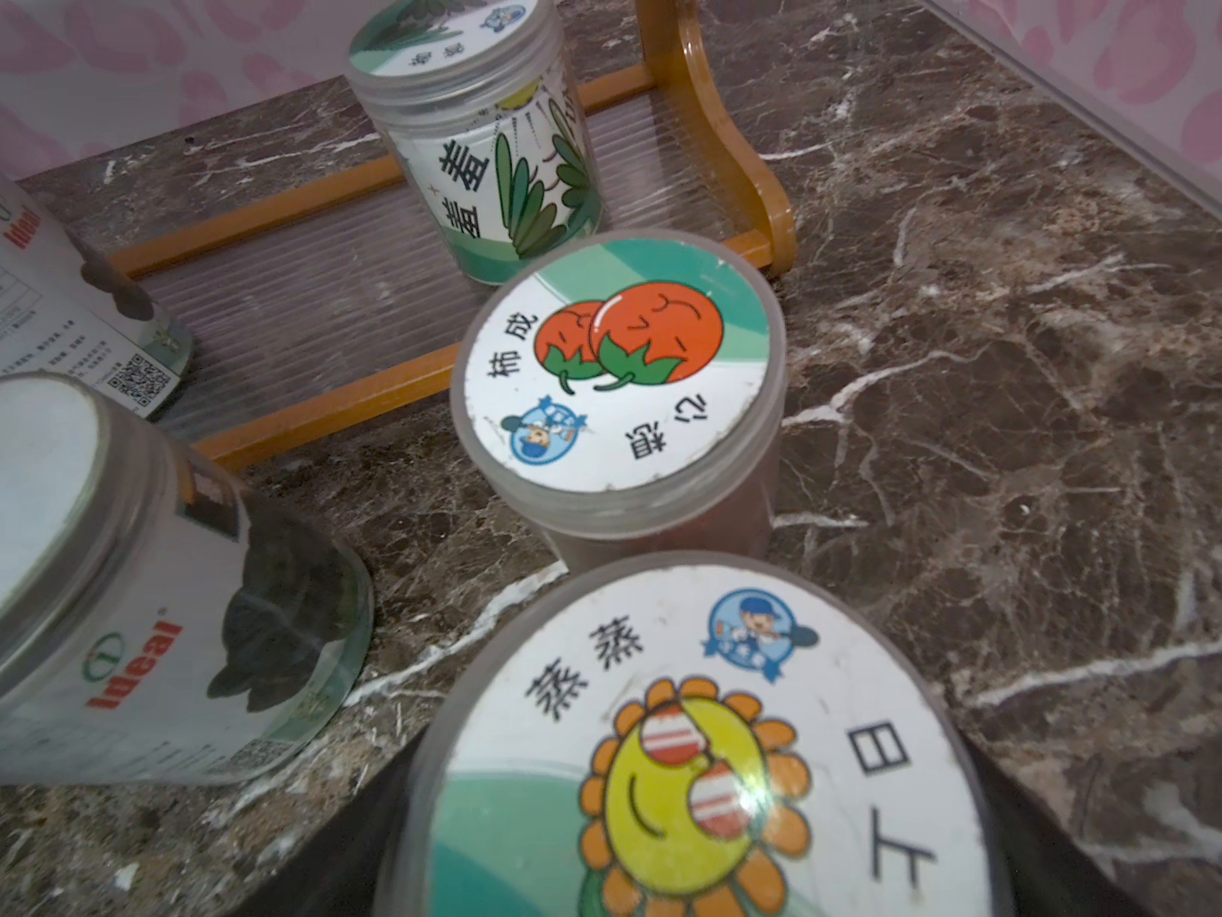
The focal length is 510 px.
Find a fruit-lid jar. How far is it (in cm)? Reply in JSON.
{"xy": [460, 78], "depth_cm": 18.3}
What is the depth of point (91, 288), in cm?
21.9
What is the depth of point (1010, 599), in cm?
17.0
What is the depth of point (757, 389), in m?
0.117
